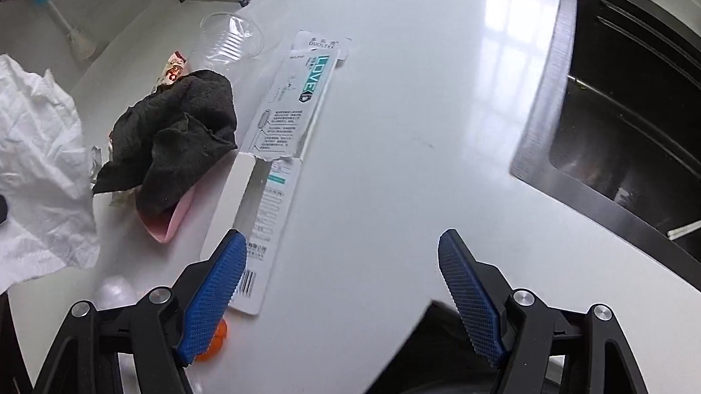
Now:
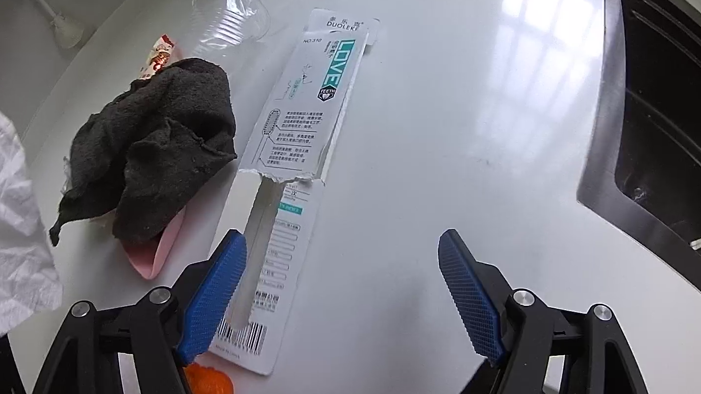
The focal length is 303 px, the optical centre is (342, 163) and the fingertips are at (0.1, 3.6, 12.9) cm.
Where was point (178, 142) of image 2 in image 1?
[193, 132]
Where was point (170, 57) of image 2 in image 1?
[183, 70]
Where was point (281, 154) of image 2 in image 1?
[271, 141]
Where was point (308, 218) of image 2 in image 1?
[290, 186]
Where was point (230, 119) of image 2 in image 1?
[232, 116]
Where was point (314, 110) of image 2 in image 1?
[296, 109]
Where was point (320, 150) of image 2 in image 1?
[300, 137]
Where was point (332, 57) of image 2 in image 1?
[311, 69]
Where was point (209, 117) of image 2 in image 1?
[217, 114]
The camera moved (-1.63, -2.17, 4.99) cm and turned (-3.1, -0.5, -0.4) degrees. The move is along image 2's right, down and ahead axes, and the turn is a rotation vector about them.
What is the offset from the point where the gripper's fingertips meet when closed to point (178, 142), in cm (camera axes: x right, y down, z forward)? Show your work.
In image 1: (193, 132)
Lens distortion: noticeable, but triangulation still works here
Without the rotation = (193, 132) rotated by (3.1, 0.5, 0.4) degrees = (196, 114)
Parallax in y = 114 − 142 = -28 px
Pixels from centre = 114 − 163 = -49 px
Depth = (focal length × move down − pixels from centre × move ahead) ÷ parallax = (303 × (-2.17) − (-49) × 4.99) ÷ (-28) = (-657.51 − (-244.51)) ÷ (-28) = -413 ÷ (-28) = 14.8 cm
Right of the camera ≈ -9.0 cm
Down from the camera ≈ -1.1 cm
Offset = (right, down, depth) − fingertips = (-9.0, -1.1, 14.8) − (0.1, 3.6, 12.9) = (-9.1, -4.7, 1.9) cm
Between the fingers? no
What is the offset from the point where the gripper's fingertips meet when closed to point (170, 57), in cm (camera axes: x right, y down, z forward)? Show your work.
In image 1: (183, 70)
Lens distortion: too large to triangulate
Depth by eye ≈ 20.2 cm
Right of the camera ≈ -13.6 cm
Down from the camera ≈ -8.4 cm
Offset = (right, down, depth) − fingertips = (-13.6, -8.4, 20.2) − (0.1, 3.6, 12.9) = (-13.7, -12.0, 7.3) cm
Between the fingers? no
